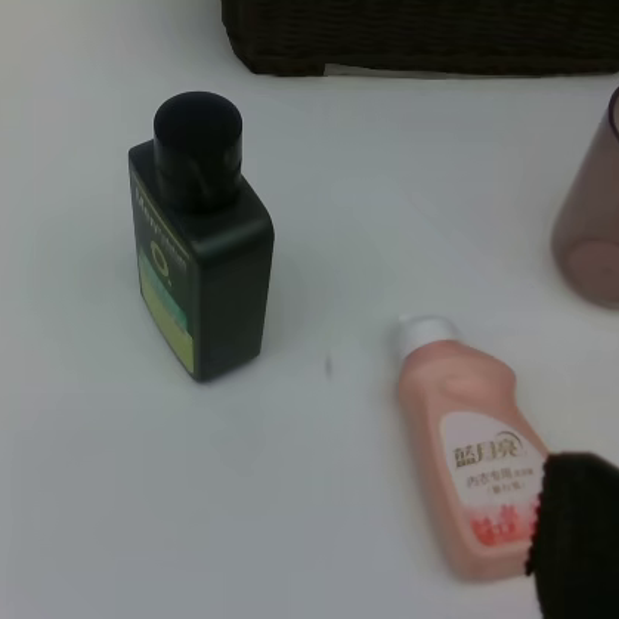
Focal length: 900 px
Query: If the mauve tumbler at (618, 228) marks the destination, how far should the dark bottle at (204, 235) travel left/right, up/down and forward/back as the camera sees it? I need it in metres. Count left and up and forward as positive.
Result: (-0.184, +0.005, +0.063)
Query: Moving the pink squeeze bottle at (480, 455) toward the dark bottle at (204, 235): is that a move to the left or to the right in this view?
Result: left
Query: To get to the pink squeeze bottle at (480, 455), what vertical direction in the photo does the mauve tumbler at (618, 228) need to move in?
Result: down
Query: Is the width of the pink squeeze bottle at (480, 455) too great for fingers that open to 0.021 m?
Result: yes
